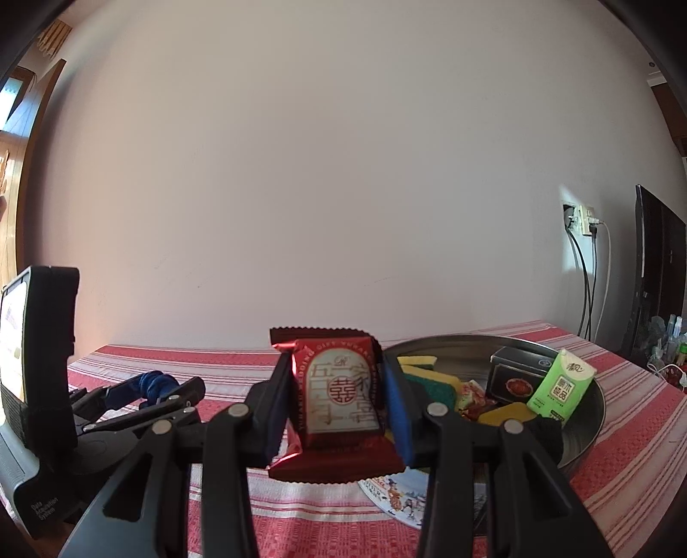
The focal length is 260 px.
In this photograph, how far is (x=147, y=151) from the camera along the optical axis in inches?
16.30

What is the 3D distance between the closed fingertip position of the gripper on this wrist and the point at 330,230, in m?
0.37

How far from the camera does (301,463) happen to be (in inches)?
3.22

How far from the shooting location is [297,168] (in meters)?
0.44

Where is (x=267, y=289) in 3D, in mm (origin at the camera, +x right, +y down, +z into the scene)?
(-131, -9, 487)

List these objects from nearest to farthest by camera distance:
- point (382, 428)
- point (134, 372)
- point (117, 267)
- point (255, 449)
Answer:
point (255, 449) < point (382, 428) < point (134, 372) < point (117, 267)

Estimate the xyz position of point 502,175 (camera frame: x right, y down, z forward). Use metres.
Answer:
(0.358, -0.256, 0.447)

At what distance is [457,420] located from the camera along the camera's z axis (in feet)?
0.23

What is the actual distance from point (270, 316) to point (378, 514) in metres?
0.40

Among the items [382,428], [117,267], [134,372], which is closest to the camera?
[382,428]

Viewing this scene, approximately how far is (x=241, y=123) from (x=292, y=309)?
15.26 inches

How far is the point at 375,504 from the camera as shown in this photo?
0.16 m

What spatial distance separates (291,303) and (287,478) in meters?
0.42

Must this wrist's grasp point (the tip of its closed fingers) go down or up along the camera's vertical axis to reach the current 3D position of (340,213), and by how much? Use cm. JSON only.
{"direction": "up", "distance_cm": 18.1}

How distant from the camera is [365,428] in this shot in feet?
0.30

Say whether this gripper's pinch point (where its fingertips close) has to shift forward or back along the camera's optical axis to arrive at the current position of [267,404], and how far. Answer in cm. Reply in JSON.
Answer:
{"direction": "back", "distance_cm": 4.9}

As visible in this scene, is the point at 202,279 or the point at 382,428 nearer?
the point at 382,428

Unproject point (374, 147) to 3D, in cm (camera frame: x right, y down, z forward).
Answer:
(7.0, -27.2, 43.5)

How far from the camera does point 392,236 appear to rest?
0.47 m

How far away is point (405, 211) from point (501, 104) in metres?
0.40

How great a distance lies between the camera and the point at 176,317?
49.8 centimetres

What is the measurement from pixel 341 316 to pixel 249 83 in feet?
1.73

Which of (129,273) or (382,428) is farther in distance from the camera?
(129,273)

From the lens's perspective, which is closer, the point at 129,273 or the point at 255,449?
the point at 255,449

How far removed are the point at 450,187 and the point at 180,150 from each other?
558 millimetres

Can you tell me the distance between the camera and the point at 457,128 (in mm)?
426

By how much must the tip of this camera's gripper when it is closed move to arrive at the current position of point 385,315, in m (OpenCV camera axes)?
(0.093, 0.004, 0.373)
